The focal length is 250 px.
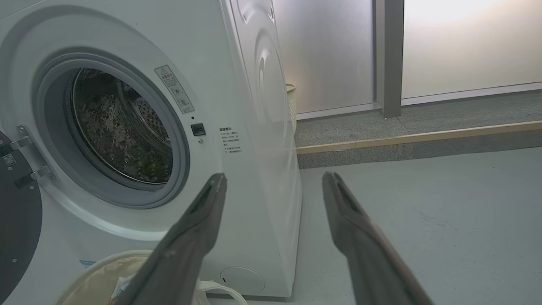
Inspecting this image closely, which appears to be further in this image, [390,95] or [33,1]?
[390,95]

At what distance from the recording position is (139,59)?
0.391 metres

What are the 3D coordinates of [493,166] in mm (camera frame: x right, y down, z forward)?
(869, 54, 928)

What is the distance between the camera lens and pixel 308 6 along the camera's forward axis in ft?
3.839

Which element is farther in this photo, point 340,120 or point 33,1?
point 340,120

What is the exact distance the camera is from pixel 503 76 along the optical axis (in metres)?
1.189

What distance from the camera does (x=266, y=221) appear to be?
0.487 metres

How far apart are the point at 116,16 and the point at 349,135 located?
99.8 cm

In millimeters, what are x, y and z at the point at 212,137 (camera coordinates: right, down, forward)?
(-104, -26, 436)

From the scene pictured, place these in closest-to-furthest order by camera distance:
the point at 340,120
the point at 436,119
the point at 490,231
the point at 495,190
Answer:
the point at 490,231, the point at 495,190, the point at 436,119, the point at 340,120

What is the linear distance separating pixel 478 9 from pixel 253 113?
133.2 cm

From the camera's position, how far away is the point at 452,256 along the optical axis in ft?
2.135

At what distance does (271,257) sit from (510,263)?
608 millimetres

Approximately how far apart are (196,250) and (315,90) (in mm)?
1362

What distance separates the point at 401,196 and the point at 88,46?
0.988 meters

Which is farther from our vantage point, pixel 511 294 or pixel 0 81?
pixel 511 294

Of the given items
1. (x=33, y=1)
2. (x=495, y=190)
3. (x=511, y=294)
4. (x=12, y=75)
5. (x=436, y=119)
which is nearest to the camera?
(x=33, y=1)

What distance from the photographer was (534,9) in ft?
3.377

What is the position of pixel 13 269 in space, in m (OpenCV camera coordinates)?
(-0.524, 0.239, 0.480)

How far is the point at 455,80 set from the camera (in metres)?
1.235

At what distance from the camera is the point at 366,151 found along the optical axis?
3.595 ft

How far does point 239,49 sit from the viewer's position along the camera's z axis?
1.237 ft

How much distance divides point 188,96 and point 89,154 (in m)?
0.363
